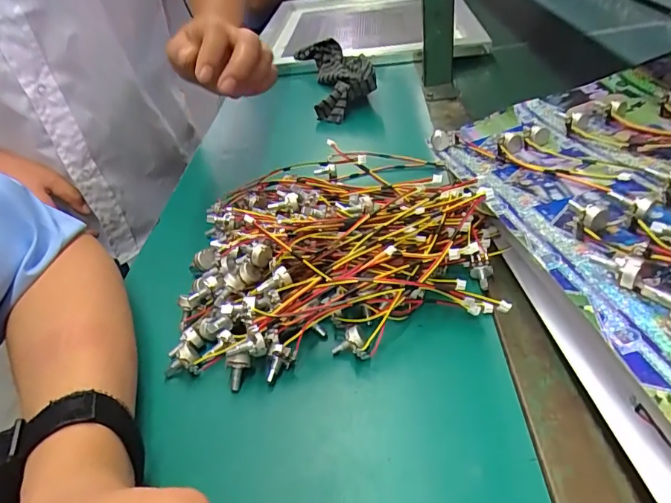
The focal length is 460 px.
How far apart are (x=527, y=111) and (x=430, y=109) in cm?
18.8

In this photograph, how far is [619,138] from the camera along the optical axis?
36.6 centimetres

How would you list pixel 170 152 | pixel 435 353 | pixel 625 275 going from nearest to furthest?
pixel 625 275
pixel 435 353
pixel 170 152

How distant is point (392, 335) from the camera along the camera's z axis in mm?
327

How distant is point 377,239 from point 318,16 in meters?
1.012

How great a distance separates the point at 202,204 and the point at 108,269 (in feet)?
1.064

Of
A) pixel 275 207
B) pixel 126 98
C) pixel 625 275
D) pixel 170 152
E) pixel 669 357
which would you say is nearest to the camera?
pixel 669 357

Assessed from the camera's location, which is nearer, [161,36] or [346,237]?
[346,237]

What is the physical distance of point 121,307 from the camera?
1.062ft

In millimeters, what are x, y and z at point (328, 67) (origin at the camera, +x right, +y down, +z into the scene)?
(-12, -302, 760)

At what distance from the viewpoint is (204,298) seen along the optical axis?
0.347 metres

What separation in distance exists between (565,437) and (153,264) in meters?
0.597

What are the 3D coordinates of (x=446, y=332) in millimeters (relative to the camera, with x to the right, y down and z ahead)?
(78, 57, 328)

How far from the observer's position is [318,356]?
0.328 metres

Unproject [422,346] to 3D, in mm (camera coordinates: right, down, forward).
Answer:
(60, 66, 321)

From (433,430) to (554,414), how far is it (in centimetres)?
6.9

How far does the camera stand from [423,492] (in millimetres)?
246

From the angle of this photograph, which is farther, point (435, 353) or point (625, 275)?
point (435, 353)

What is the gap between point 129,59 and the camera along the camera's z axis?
0.550m

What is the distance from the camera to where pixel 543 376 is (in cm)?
28.3

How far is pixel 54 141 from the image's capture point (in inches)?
20.34

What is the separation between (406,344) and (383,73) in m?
0.594

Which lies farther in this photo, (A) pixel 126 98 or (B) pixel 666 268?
(A) pixel 126 98
